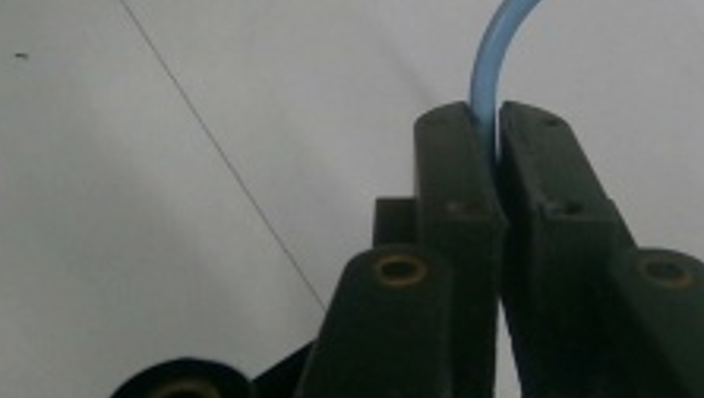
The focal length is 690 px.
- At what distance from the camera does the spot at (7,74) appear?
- It's about 188 millimeters away.
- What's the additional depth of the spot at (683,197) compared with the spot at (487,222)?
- The spot at (683,197) is farther by 103 millimeters.
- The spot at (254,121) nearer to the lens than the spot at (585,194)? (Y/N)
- N
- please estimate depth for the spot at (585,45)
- It's about 184 millimeters away.
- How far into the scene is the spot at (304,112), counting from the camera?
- 183 millimeters from the camera.
